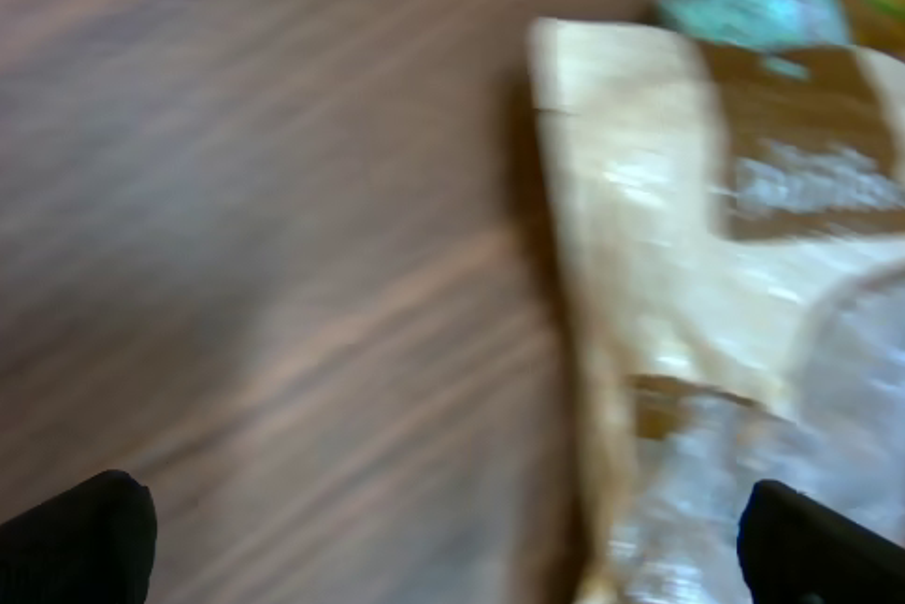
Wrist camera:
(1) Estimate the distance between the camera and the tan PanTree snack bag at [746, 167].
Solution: 16.4 centimetres
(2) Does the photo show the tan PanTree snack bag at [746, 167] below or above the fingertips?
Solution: above
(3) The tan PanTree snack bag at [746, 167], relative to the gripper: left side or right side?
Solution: right
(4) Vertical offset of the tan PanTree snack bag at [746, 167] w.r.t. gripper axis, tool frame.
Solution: 3.1 centimetres up
